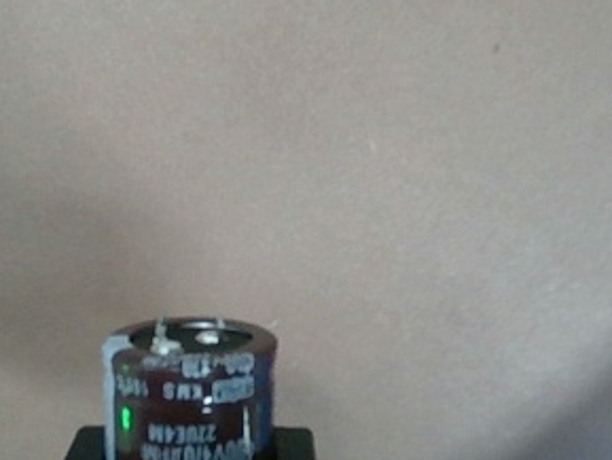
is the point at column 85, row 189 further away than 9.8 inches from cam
no
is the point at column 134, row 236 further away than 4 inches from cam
yes
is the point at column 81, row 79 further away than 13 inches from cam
no
